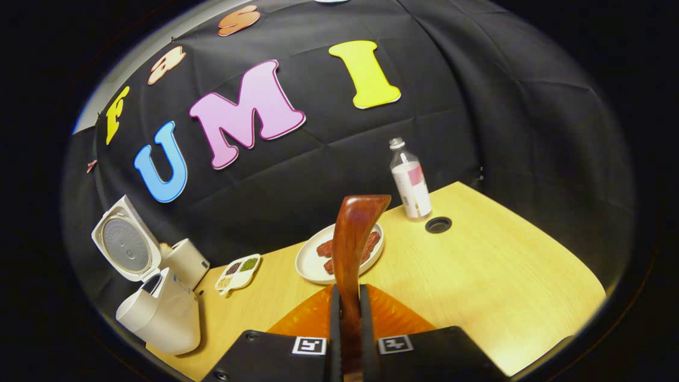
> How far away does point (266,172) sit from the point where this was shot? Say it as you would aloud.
Fifty-seven centimetres.
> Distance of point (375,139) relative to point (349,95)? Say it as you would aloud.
Seventeen centimetres.
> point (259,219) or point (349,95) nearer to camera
Point (349,95).
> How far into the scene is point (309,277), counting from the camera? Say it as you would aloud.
Thirty-two centimetres.
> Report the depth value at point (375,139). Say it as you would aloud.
Fifty-six centimetres.
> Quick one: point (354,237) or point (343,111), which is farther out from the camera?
Point (343,111).
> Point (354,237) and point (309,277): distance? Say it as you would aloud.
Twenty-seven centimetres.
